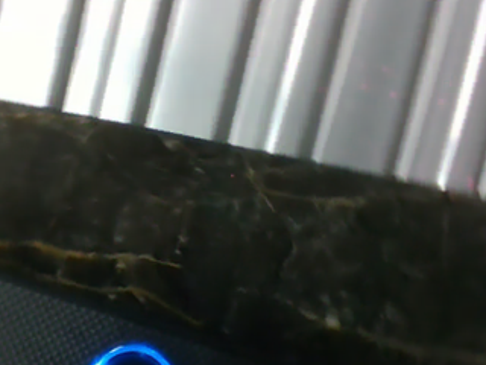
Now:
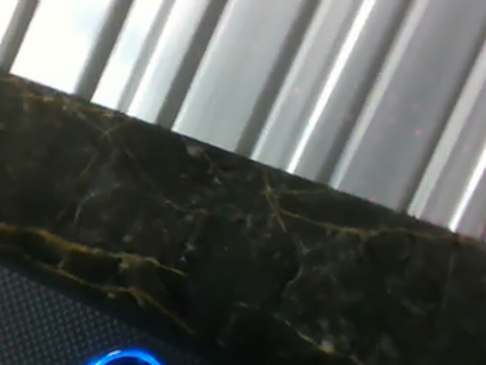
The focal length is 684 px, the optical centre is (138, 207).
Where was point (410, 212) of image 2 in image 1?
[397, 173]
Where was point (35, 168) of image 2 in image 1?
[20, 183]
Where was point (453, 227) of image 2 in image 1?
[441, 182]
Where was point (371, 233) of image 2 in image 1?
[359, 201]
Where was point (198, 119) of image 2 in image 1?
[170, 112]
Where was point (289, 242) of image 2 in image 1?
[279, 221]
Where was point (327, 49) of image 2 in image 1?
[288, 26]
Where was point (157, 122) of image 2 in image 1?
[130, 121]
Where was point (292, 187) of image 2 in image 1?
[273, 166]
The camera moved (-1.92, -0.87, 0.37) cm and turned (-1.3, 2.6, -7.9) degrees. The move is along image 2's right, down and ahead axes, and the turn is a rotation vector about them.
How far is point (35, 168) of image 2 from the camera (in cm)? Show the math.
In image 1: (20, 183)
Lens distortion: small
Corrected for the turn = (20, 183) rotated by (1.3, -2.6, 7.9) degrees = (-7, 149)
Disparity in x = -7 - 35 = -42 px
Pixels from centre = -7 - 138 = -145 px
Depth = (focal length * move right - pixels from centre * move ahead) / disparity = (684 * (-1.92) - (-145) * 0.37) / (-42) = (-1313.28 - (-53.65)) / (-42) = -1259.63 / (-42) = 30.0 cm
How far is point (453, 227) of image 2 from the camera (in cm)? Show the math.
In image 1: (441, 182)
Lens distortion: small
Corrected for the turn = (441, 182) rotated by (1.3, -2.6, 7.9) degrees = (406, 206)
Disparity in x = 406 - 453 = -47 px
Pixels from centre = 406 - 138 = 268 px
Depth = (focal length * move right - pixels from centre * move ahead) / disparity = (684 * (-1.92) - 268 * 0.37) / (-47) = (-1313.28 - 99.16) / (-47) = -1412.44 / (-47) = 30.1 cm
